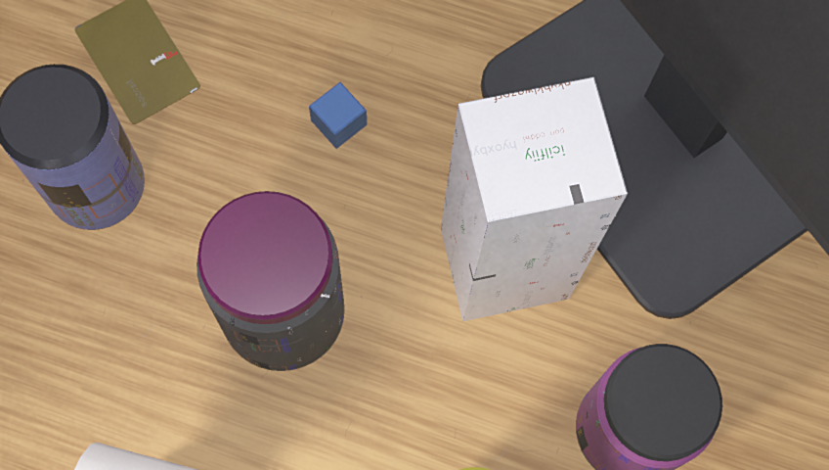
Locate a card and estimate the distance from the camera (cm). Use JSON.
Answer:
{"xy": [137, 59], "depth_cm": 86.6}

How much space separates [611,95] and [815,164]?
0.20 metres

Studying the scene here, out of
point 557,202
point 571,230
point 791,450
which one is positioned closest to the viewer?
point 557,202

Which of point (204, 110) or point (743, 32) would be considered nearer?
point (743, 32)

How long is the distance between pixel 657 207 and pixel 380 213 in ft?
0.60

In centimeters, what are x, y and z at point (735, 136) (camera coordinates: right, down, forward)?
(19.3, -5.9, 75.2)

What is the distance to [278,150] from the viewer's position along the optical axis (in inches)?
33.43

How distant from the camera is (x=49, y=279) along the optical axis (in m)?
0.82

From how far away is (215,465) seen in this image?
78.4cm

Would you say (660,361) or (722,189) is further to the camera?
(722,189)

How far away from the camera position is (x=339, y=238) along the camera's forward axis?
0.83 metres

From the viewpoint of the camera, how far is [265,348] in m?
0.73

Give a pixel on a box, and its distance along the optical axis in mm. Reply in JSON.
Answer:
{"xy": [528, 196], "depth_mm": 621}

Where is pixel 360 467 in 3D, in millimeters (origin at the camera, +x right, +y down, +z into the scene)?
(-34, 146, 786)

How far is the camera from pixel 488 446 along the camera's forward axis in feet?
2.60

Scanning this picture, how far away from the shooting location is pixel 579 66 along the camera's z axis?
0.86m

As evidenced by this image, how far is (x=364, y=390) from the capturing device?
801mm

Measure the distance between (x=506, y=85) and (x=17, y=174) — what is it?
336mm

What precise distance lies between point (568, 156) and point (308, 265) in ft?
0.52
